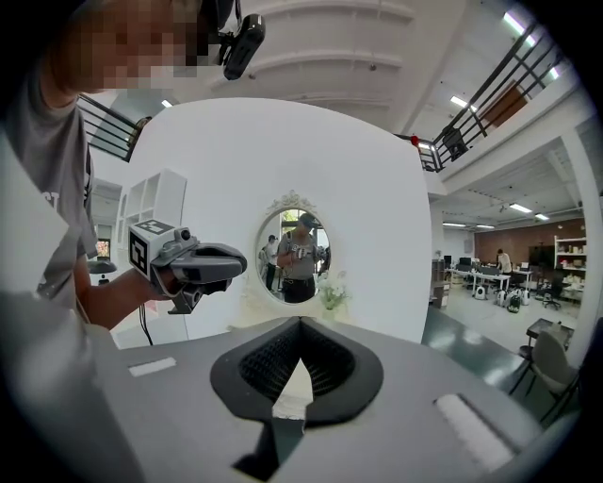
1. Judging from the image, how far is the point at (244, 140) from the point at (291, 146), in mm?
400
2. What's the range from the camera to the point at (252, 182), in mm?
874
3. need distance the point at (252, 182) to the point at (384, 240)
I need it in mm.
904
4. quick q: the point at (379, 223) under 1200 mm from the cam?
Yes.
